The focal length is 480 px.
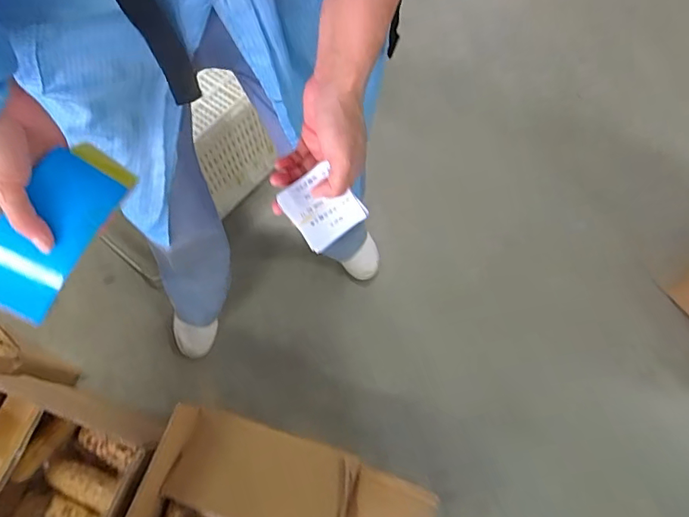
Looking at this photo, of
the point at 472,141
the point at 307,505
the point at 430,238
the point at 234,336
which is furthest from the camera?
the point at 472,141

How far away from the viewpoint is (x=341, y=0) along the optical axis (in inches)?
14.33

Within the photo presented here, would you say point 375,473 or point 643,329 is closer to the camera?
point 375,473

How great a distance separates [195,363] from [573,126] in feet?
3.770

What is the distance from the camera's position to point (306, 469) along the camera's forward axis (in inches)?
30.00

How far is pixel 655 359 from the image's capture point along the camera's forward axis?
1.053m

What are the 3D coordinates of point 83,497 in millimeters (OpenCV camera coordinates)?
(-407, 371, 745)

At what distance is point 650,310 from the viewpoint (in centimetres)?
113.0

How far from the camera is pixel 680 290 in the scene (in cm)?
108.8

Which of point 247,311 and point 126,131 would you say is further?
point 247,311

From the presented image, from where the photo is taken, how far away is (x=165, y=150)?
22.52 inches

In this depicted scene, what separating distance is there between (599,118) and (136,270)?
1241 mm

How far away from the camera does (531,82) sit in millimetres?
1348

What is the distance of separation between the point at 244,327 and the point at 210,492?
40.3 centimetres

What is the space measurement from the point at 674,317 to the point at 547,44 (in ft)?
2.677

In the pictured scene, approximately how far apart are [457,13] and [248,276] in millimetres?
976

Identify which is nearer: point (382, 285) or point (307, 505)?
point (307, 505)

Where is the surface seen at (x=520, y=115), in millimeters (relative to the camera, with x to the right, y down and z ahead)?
(498, -405, 1353)

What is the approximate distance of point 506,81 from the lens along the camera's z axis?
53.50 inches

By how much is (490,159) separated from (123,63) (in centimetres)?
107.8

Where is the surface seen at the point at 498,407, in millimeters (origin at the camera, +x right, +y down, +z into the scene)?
(326, 315, 1014)

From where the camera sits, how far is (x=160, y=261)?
911 mm

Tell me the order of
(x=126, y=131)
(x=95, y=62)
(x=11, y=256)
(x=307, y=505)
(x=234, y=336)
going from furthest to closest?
(x=234, y=336) > (x=307, y=505) > (x=126, y=131) > (x=95, y=62) > (x=11, y=256)
